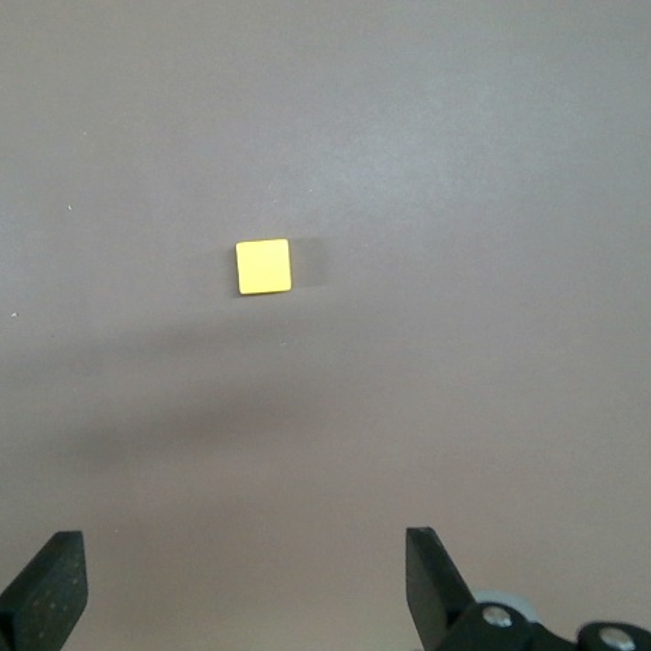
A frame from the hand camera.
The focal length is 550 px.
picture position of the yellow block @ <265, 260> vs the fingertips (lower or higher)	Higher.
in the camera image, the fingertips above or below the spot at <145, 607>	Above.
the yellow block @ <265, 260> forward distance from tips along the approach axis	40 centimeters.
